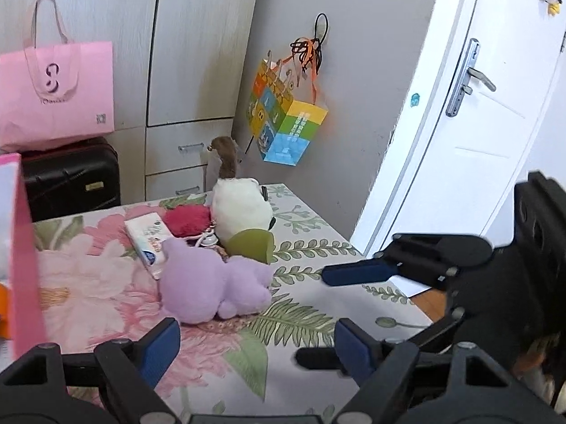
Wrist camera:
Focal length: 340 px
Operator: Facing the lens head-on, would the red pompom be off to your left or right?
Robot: right
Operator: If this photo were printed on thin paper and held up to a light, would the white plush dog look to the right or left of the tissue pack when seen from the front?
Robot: right
